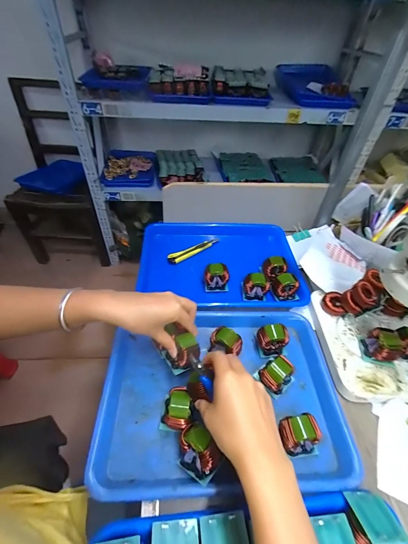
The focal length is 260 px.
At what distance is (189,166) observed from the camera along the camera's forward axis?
135.3 cm

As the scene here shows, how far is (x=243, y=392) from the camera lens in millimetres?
266

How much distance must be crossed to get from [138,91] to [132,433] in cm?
112.5

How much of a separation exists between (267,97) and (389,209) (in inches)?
28.27

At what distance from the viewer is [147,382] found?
1.319 feet

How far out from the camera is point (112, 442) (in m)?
0.34

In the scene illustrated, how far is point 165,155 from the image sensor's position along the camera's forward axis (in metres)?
1.44

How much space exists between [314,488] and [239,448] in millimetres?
153

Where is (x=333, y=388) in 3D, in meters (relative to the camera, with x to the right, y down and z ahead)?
(0.193, 0.174, 0.389)

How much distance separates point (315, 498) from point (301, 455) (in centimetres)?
4.8

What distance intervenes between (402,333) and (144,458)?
0.42m

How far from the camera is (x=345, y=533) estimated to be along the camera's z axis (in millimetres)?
257

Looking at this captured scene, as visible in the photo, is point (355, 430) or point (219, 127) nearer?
point (355, 430)

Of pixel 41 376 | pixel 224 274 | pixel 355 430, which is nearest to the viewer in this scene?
pixel 355 430

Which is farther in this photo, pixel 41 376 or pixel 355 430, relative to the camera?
pixel 41 376

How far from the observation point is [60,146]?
1.56m

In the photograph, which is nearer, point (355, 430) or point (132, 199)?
point (355, 430)

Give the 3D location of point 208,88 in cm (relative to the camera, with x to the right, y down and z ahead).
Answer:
(1.8, -70.7, 100.9)

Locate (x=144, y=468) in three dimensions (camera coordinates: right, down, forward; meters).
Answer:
(-0.073, 0.241, 0.322)

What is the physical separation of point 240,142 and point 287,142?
9.35 inches

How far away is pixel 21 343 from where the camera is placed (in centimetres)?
118.1

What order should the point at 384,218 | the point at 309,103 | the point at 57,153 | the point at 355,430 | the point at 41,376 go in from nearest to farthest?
1. the point at 355,430
2. the point at 384,218
3. the point at 309,103
4. the point at 41,376
5. the point at 57,153

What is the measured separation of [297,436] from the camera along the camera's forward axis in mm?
319
